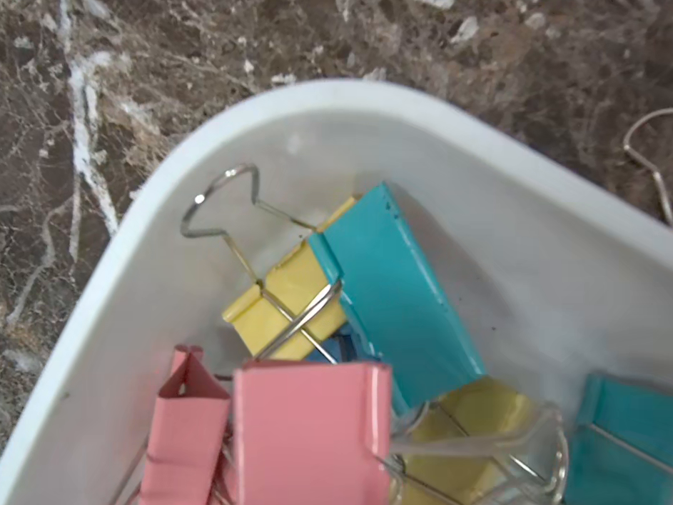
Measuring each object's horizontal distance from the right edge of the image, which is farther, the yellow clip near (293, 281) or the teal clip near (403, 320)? The yellow clip.
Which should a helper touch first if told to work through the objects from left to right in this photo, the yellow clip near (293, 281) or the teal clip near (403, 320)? The yellow clip.
